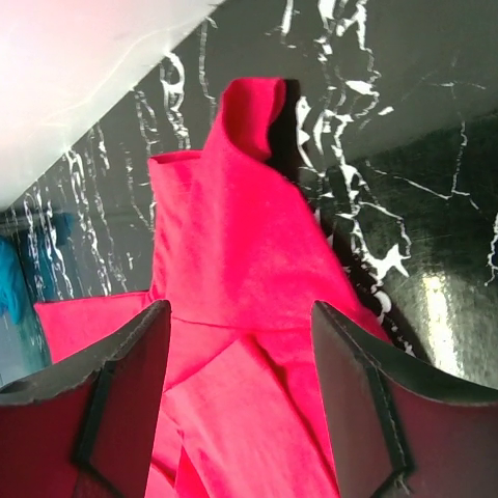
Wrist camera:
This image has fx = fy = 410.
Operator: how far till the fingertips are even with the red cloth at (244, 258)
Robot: ~72 millimeters
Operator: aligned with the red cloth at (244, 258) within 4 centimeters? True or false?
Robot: False
